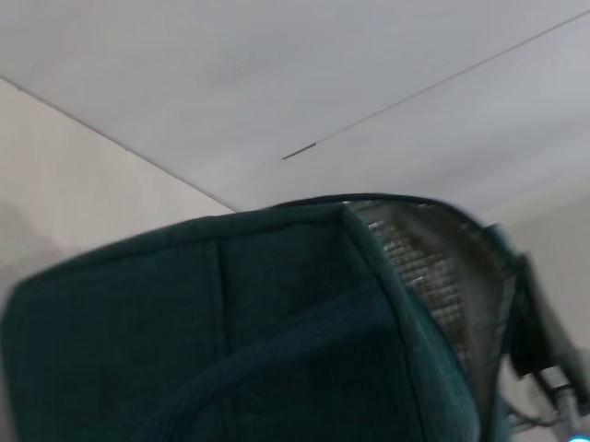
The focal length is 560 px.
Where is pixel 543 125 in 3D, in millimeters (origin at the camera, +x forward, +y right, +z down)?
(857, 384, -149)

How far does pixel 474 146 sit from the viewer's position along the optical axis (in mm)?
844

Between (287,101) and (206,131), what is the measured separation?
0.082 metres

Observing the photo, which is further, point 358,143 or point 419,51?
point 358,143

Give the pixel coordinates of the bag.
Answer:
(230,340)

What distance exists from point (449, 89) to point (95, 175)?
39.6 cm

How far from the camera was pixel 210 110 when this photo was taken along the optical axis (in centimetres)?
51.1

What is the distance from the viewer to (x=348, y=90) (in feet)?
1.836

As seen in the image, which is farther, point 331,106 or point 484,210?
point 484,210

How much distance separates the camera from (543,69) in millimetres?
664

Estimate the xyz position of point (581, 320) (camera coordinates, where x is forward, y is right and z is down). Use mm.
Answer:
(1526, 785, 262)

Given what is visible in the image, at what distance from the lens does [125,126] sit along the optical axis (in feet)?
1.616

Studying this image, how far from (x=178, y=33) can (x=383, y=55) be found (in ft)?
0.671

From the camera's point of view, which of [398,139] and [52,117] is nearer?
[52,117]

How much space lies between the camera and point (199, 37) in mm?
415

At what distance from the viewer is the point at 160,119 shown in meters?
0.499

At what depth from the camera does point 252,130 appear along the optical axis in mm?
571

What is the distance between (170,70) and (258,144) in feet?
0.587
